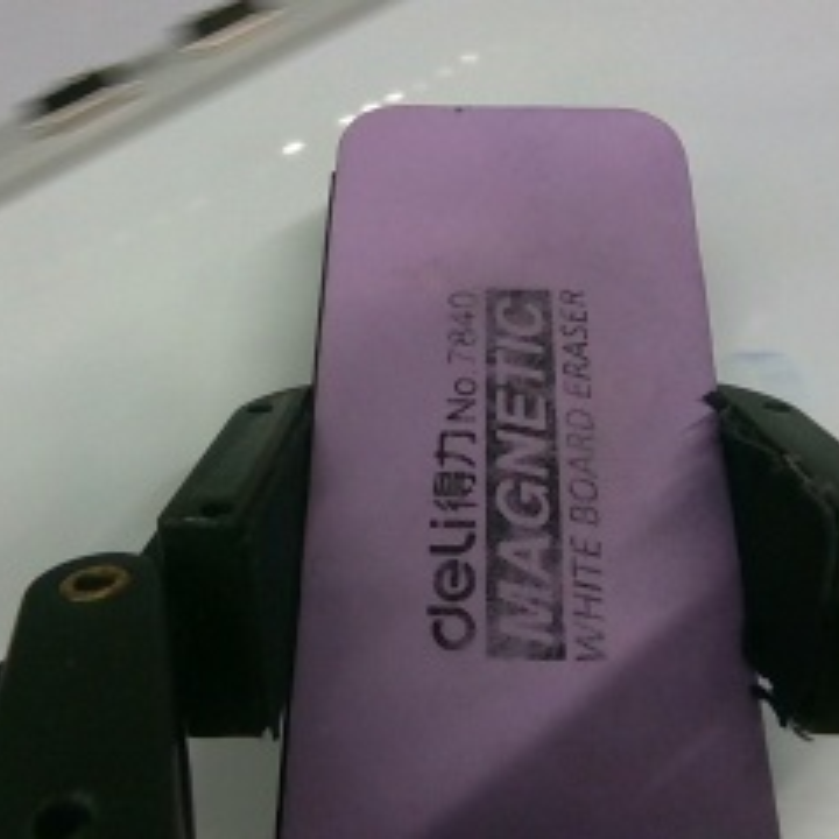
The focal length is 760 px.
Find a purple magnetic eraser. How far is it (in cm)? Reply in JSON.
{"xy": [526, 707], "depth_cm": 7.4}
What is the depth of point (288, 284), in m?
0.13
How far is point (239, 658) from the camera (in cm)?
7.0
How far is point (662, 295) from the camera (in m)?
0.09
